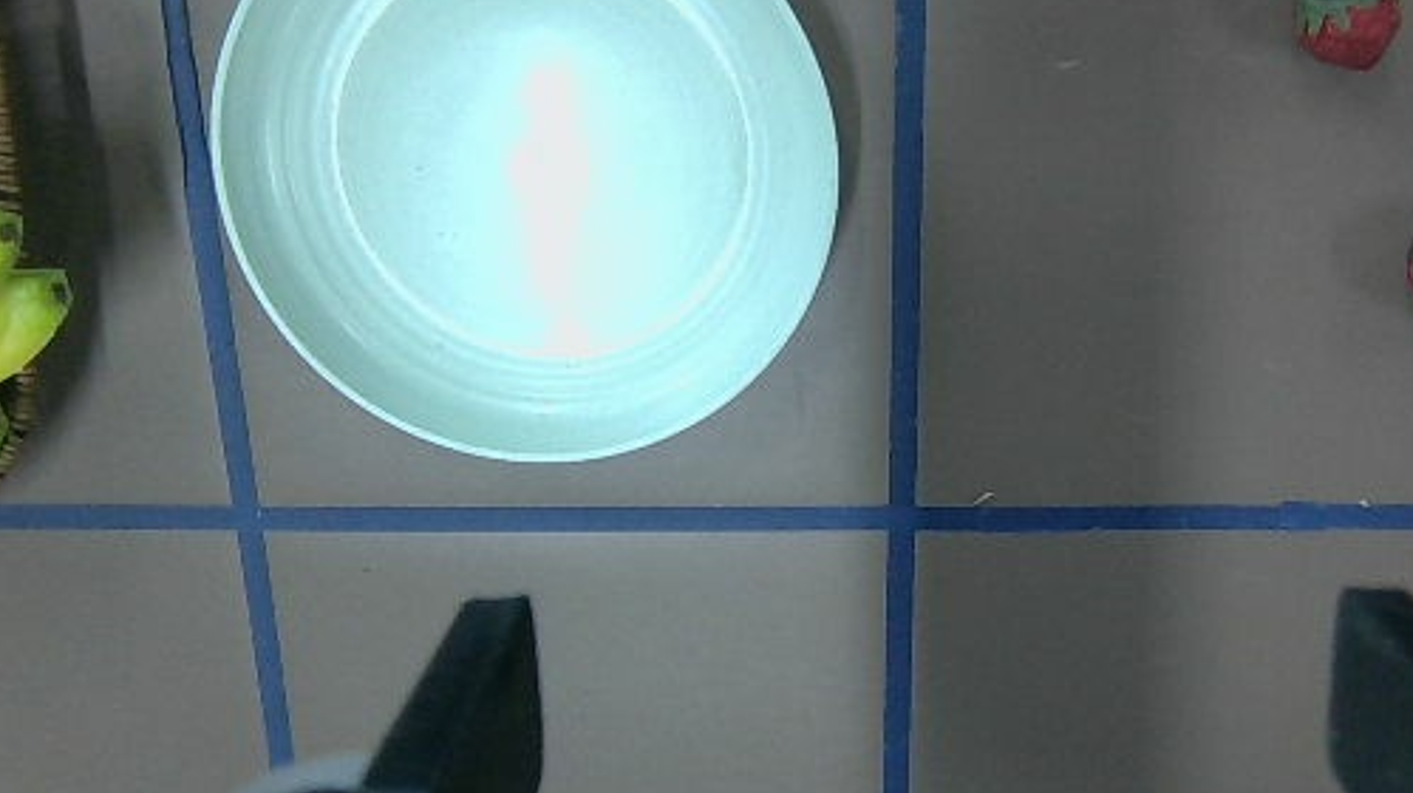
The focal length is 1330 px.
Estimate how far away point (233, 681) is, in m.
0.51
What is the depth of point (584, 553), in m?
0.49
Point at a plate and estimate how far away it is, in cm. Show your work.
Position in the image: (522, 123)
Endpoints: (213, 152), (836, 152)
Size in the image = 836 - 213 = 623 px
Real size ≈ 19.6 cm
Depth = focal length · real size / size in the image = 1330 · 19.6 / 623 = 41.8 cm
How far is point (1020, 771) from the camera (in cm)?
51.6
